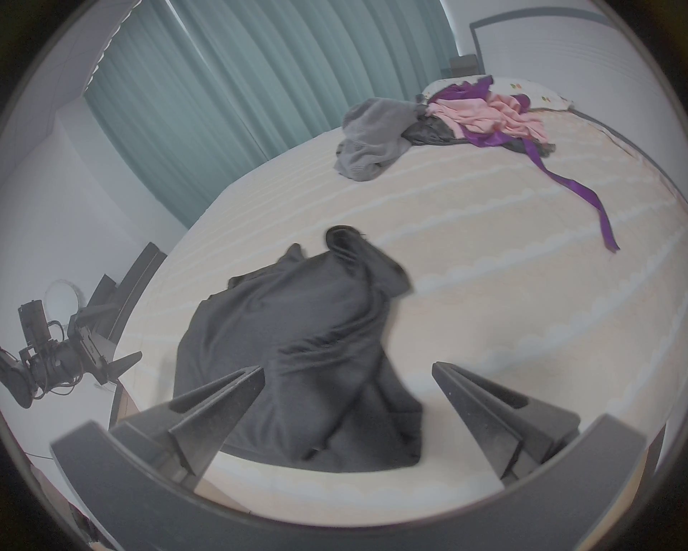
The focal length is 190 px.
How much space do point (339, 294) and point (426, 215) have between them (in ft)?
0.472

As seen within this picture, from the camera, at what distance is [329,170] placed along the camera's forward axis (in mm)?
432

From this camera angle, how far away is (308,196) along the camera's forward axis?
1.219 ft

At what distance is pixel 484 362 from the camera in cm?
10.2

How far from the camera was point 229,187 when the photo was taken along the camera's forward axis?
1.205 metres

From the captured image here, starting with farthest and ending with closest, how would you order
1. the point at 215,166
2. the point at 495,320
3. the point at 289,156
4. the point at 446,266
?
the point at 215,166
the point at 289,156
the point at 446,266
the point at 495,320

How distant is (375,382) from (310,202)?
32.8 centimetres

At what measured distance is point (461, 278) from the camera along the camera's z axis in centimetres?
14.6

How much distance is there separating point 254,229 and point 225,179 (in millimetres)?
1693

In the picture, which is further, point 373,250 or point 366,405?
point 373,250

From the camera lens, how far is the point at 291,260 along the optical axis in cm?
23.5

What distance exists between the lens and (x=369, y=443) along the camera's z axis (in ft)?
0.308

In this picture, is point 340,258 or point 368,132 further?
point 368,132

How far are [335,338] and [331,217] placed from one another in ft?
0.649

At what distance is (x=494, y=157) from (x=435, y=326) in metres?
0.319

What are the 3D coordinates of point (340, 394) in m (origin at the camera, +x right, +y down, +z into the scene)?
(-0.002, 0.082, 0.116)

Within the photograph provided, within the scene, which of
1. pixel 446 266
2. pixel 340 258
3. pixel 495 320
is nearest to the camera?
pixel 495 320

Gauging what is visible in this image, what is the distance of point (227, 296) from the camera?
8.55 inches

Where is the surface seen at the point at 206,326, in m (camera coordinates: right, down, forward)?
(-0.173, 0.064, 0.199)

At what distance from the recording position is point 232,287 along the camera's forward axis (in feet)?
0.808

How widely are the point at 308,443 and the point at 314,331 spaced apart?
8.7 centimetres

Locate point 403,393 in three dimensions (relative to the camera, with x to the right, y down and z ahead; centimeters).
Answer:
(4.1, 8.0, 11.0)
